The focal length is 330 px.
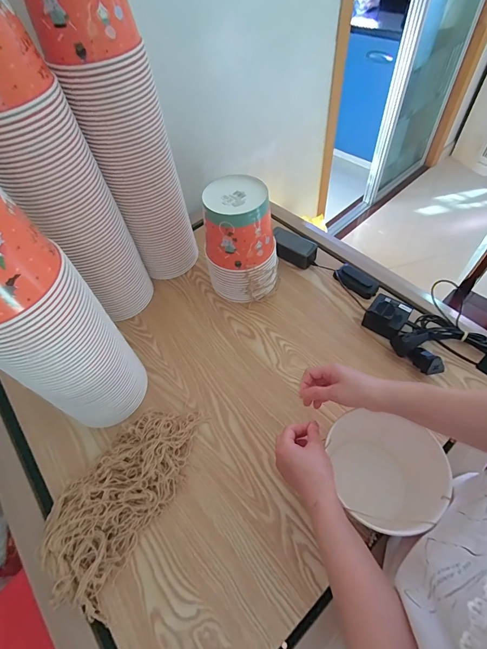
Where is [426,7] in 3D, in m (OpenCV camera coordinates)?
(0.843, -1.461, 1.510)

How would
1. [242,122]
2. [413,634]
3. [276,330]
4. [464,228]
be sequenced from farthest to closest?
[464,228] → [242,122] → [276,330] → [413,634]

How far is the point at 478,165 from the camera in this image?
225.9cm

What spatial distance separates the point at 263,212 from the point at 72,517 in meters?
0.606

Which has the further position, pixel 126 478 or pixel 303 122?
pixel 303 122

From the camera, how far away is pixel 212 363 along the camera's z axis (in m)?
0.706

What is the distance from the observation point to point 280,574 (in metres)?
0.493

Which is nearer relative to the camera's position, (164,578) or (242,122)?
(164,578)

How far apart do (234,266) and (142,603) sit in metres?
0.590

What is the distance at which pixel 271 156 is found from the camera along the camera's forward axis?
5.006 feet

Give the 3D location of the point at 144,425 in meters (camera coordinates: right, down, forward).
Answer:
(-0.182, 0.186, 0.605)

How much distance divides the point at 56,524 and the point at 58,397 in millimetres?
190

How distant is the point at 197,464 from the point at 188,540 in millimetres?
113

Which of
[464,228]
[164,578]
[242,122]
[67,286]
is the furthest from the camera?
[464,228]

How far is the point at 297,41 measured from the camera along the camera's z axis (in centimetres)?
111.4

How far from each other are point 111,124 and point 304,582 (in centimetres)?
80.0

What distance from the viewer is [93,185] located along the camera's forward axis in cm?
58.5

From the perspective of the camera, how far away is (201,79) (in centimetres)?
128.5

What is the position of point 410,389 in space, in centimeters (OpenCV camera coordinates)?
(21.6, 8.4, 42.4)

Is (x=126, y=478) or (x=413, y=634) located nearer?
(x=413, y=634)

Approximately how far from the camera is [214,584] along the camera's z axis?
492mm

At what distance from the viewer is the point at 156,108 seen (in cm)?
59.2

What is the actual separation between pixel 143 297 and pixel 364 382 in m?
0.547
